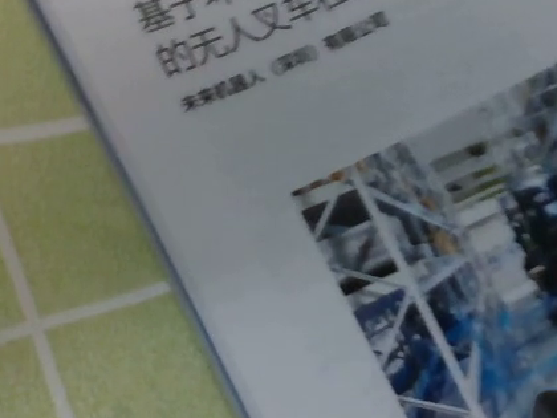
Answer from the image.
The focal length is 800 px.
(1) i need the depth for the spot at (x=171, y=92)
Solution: 22.5 cm
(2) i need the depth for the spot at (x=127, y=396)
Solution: 19.5 cm
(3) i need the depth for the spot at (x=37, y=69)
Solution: 21.8 cm
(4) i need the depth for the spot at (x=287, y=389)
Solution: 20.7 cm
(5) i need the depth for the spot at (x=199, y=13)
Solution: 23.6 cm
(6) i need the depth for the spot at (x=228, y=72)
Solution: 23.2 cm
